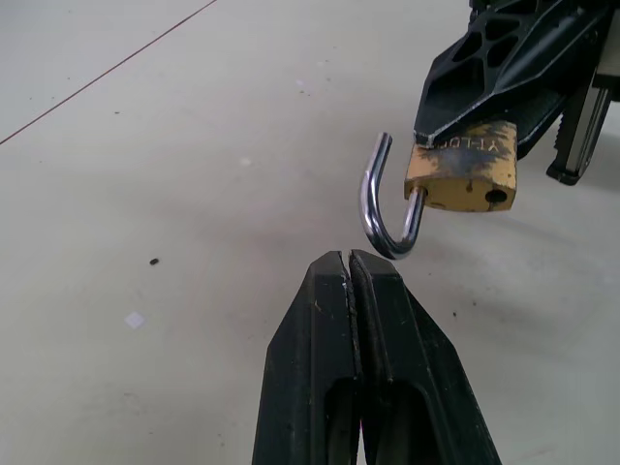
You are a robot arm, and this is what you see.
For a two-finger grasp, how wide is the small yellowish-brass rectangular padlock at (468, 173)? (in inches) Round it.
around 1 inch

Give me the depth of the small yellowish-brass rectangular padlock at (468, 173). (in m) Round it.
around 0.09 metres

